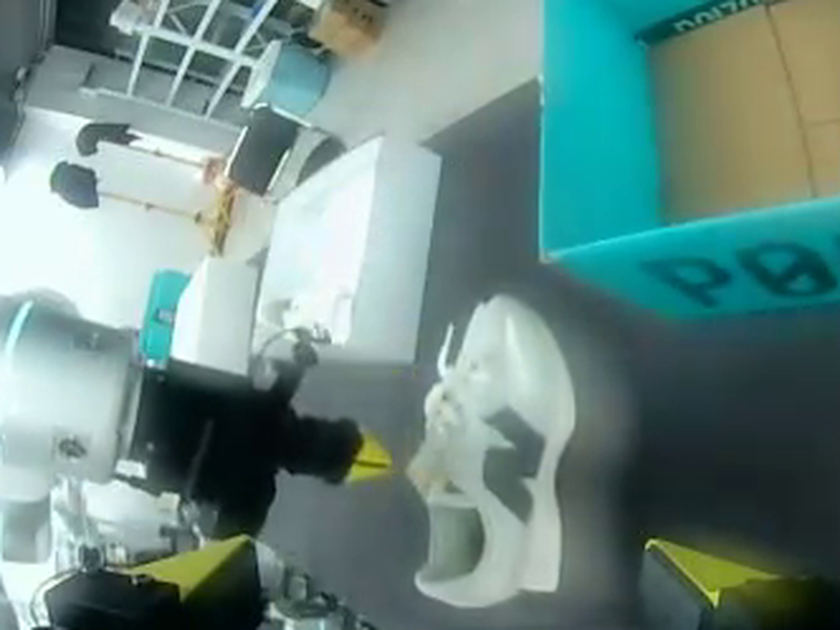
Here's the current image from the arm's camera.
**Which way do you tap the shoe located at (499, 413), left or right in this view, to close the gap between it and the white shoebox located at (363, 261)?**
left

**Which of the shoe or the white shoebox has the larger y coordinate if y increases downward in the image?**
the shoe

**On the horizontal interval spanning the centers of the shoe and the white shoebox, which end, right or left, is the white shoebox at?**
left

